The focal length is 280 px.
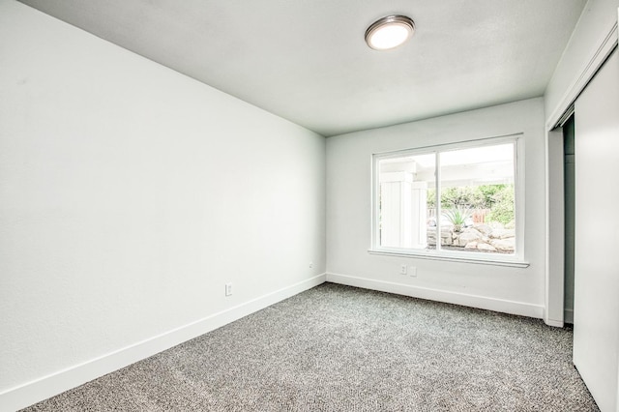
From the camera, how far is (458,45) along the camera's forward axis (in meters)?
2.06

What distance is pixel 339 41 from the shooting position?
2000mm

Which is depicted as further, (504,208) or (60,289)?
(504,208)

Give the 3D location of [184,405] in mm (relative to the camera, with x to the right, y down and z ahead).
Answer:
(-746, 1189, 1655)

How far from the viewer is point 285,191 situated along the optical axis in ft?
12.2

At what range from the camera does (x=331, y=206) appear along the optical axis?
4.46 metres

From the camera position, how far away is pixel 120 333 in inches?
81.8

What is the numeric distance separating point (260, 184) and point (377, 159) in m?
1.86

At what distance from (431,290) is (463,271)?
462 mm

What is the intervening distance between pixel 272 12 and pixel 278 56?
50 cm

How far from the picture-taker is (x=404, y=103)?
3164mm

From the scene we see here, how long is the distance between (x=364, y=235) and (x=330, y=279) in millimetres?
919

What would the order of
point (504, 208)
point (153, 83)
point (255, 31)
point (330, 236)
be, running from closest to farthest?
point (255, 31) → point (153, 83) → point (504, 208) → point (330, 236)

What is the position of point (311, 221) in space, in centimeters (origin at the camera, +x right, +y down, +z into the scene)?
(4, 24, 421)

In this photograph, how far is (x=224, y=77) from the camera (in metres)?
2.58

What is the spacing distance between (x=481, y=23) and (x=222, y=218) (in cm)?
263

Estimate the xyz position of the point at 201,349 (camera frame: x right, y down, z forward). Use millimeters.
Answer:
(-903, 1203, 2328)

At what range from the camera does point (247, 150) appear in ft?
10.3

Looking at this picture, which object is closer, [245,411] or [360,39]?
[245,411]

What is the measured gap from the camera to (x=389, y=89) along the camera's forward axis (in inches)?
110

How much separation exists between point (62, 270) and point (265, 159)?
216cm

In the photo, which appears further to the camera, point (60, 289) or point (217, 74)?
point (217, 74)

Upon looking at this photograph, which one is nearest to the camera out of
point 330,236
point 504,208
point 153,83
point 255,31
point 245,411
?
point 245,411
